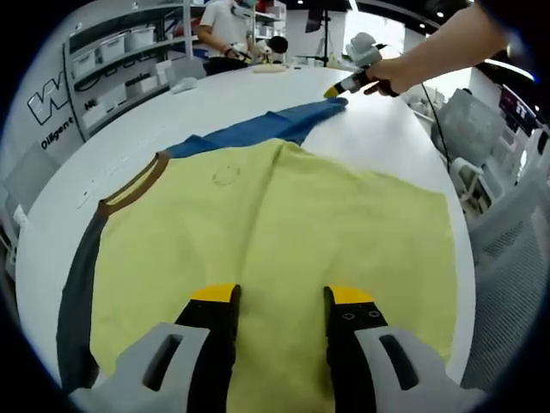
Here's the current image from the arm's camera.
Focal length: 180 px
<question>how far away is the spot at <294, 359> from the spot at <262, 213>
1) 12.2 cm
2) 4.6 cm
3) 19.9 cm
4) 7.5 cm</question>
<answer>1</answer>
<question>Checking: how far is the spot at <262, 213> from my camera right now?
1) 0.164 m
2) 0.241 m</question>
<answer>1</answer>
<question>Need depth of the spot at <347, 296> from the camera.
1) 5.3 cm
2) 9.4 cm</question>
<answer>2</answer>
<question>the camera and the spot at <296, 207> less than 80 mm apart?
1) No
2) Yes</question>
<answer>1</answer>
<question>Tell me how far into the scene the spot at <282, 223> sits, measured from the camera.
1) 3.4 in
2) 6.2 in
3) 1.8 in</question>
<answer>2</answer>
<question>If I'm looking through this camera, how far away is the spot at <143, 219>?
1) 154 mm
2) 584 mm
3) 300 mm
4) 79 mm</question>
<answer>1</answer>
